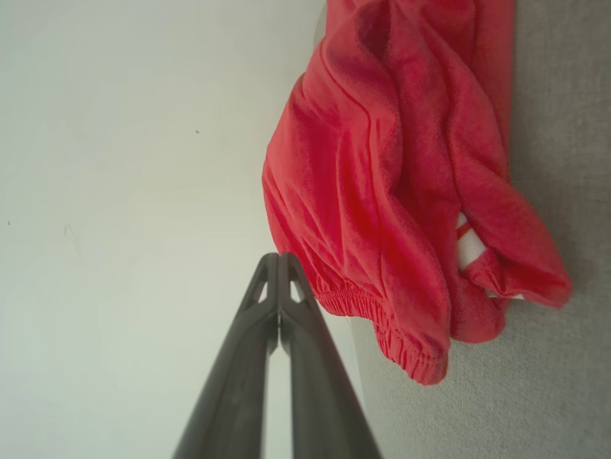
depth of point column 330, row 214 (cm) ... 17.5
depth of point column 58, row 235 (cm) ... 54.1
depth of the garment seen at column 392, row 210 (cm) ... 13.9
depth of point column 376, row 227 (cm) ... 15.1
